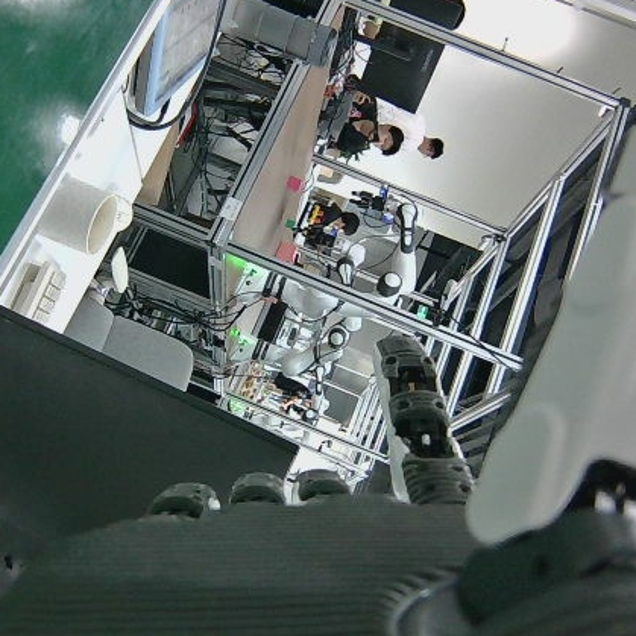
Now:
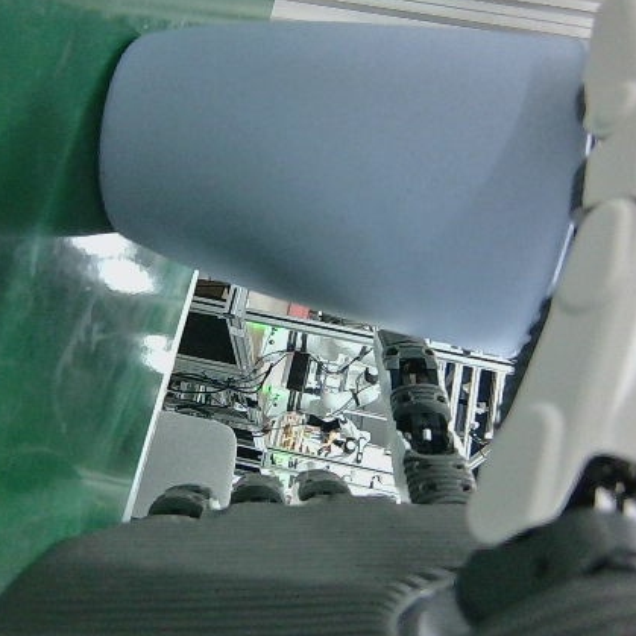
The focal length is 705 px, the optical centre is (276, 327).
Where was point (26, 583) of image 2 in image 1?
on the gripper
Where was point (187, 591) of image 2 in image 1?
on the gripper
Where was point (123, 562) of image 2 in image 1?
on the gripper
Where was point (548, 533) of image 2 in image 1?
on the gripper
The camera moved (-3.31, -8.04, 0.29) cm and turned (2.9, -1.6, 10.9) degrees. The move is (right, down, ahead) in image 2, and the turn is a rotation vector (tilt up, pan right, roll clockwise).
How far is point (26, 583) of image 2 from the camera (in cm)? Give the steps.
In image 1: it moves with the camera, so can't triangulate
Depth ≈ 8.9 cm
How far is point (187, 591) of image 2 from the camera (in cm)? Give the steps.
In image 1: it moves with the camera, so can't triangulate
Depth ≈ 8.3 cm
